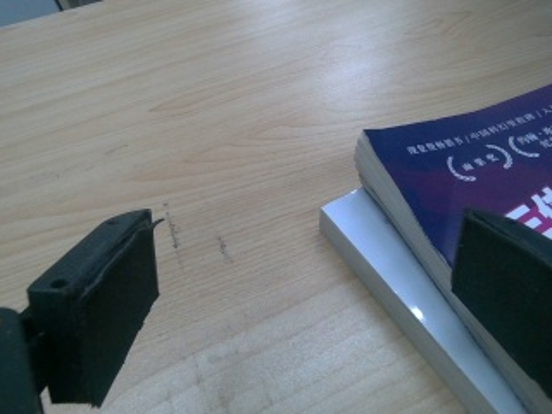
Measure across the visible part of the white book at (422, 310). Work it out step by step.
Actual span ~ 2.0 cm
Edges: (400, 327), (442, 296)
Span in pixels = sqrt((442 - 400)**2 + (327 - 296)**2) = 52 px
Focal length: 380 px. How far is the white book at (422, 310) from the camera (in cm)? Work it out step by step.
Depth = focal length * actual span / span in pixels = 380 * 2.0 / 52 = 14.6 cm
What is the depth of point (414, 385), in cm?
13.8
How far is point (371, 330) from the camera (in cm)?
15.0
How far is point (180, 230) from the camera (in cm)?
18.7
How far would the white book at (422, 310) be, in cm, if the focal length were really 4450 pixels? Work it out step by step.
Depth = focal length * actual span / span in pixels = 4450 * 2.0 / 52 = 171.2 cm
